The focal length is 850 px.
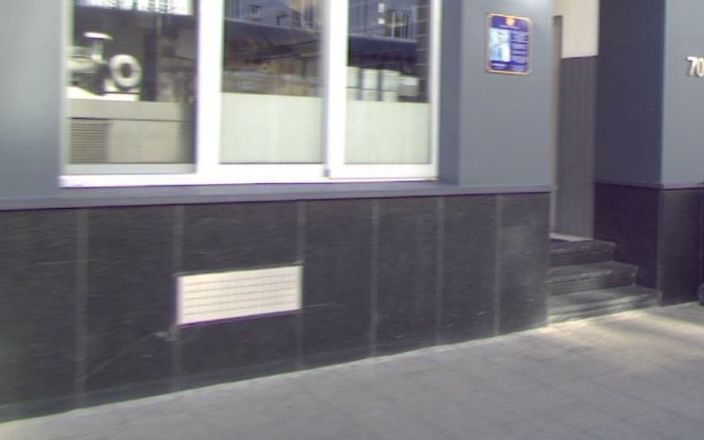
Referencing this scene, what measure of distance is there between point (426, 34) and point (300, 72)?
3346 millimetres

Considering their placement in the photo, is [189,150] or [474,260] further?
[474,260]

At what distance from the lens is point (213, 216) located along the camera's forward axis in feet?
15.8

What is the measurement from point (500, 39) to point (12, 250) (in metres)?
3.15

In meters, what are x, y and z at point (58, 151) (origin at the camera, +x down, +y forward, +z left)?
(-0.33, 4.47, 1.38)

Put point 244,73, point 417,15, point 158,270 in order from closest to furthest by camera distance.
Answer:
point 158,270
point 417,15
point 244,73

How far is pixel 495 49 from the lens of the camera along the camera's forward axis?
5714 millimetres

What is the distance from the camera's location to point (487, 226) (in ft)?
18.6

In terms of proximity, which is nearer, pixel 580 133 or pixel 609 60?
pixel 609 60

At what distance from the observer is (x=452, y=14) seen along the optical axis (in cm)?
569

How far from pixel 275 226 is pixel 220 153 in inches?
22.2

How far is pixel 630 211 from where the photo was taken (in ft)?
23.2

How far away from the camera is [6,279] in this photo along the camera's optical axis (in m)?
4.37

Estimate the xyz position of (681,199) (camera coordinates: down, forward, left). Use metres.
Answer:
(-0.14, 6.77, -2.73)

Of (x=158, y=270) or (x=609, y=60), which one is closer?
(x=158, y=270)

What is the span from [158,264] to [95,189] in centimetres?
50

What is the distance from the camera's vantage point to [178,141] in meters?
5.21

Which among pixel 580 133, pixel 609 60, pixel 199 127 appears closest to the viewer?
pixel 199 127

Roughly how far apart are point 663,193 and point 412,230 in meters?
2.50

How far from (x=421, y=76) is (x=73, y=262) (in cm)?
260

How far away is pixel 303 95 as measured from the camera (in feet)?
17.9

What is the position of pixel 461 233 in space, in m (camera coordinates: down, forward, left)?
(0.09, 5.60, -0.71)

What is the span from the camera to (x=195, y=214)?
4.83 metres
